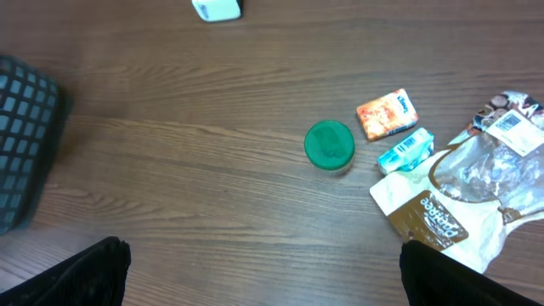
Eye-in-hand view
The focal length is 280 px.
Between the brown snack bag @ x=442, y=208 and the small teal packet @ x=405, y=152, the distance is 8.1 cm.
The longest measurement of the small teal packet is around 7.9 cm.
